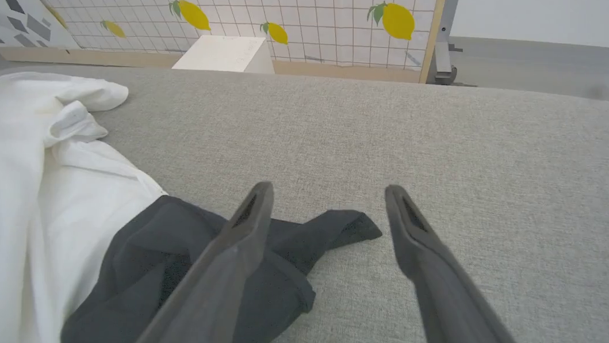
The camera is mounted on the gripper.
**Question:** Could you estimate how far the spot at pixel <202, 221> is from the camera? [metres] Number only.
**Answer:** 0.198

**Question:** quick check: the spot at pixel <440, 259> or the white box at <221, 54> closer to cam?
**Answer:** spot at pixel <440, 259>

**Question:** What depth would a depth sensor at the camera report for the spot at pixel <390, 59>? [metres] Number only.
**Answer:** 0.768

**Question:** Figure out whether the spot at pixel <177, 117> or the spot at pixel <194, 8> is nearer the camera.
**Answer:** spot at pixel <177, 117>

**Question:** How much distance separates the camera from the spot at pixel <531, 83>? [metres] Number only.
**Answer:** 0.785

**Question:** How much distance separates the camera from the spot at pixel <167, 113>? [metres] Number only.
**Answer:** 0.317

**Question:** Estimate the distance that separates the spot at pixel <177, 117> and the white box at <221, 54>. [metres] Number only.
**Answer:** 0.579

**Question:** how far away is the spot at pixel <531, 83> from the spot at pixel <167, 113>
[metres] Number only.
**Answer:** 0.964

